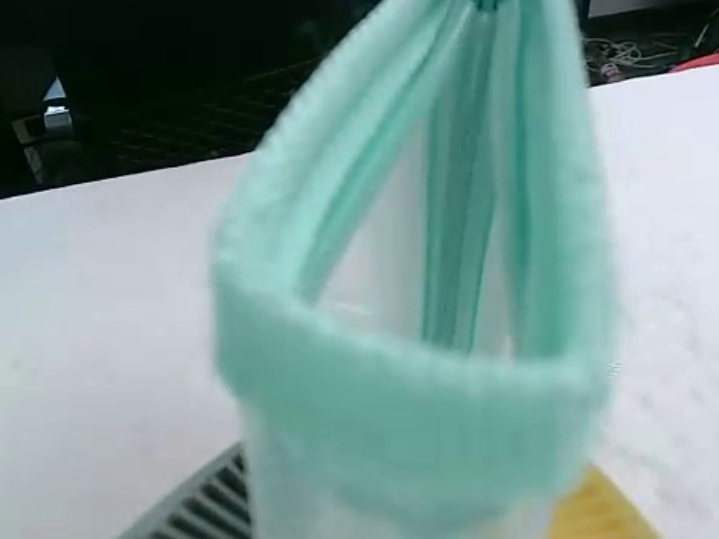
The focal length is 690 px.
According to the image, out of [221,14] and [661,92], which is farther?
[221,14]

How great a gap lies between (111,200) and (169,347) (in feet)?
0.511

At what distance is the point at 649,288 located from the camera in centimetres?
35.1

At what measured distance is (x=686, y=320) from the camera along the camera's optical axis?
0.334 m

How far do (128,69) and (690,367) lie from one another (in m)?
0.690

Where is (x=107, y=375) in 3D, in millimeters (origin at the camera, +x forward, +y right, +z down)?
(338, -123, 52)

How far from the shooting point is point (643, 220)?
386 mm

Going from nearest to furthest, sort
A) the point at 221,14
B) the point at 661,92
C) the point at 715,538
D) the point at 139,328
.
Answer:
the point at 715,538
the point at 139,328
the point at 661,92
the point at 221,14

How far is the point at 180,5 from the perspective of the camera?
2.476 feet

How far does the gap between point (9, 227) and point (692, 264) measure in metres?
0.409

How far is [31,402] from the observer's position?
1.081ft

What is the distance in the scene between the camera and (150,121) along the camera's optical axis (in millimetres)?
843

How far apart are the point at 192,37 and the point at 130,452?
59.7cm

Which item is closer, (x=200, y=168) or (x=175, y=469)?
(x=175, y=469)

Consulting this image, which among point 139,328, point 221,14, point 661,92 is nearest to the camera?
point 139,328

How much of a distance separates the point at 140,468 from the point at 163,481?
14 millimetres

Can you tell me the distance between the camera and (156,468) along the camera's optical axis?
292 mm

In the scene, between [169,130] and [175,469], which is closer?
[175,469]

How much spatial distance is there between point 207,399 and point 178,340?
0.151 ft

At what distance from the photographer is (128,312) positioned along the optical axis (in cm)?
37.1

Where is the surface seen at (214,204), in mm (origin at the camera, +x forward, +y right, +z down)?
(441, -93, -41)

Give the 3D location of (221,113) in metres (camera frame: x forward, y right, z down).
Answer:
(0.840, -0.167, -0.189)

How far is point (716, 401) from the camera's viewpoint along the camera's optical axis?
0.972 feet
